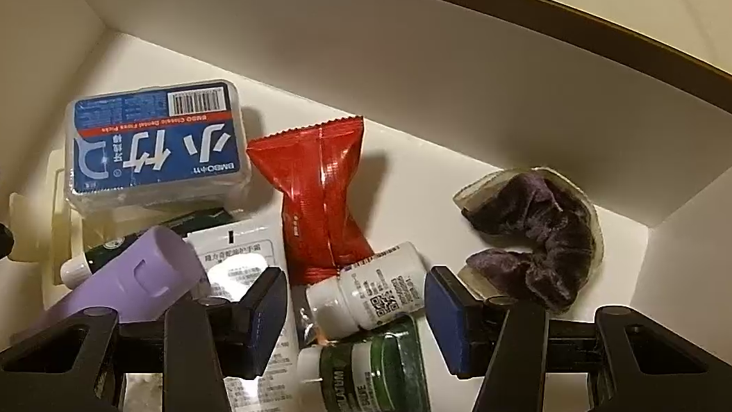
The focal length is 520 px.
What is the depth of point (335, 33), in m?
0.190
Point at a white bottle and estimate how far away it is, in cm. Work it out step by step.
Pixel: (372, 292)
Edges: (313, 318), (424, 270)
Apparent span = √((424 - 313)² + (318 - 270)²) = 121 px
Actual span ≈ 4.6 cm
Depth = focal length · actual span / apparent span = 520 · 4.6 / 121 = 19.8 cm
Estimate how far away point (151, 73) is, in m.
0.277
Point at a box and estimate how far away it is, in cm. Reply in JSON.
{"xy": [469, 76], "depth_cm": 17.5}
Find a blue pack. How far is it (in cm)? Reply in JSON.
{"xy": [156, 144], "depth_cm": 20.9}
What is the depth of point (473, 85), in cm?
17.7
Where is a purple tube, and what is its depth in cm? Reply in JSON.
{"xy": [160, 267], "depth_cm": 17.7}
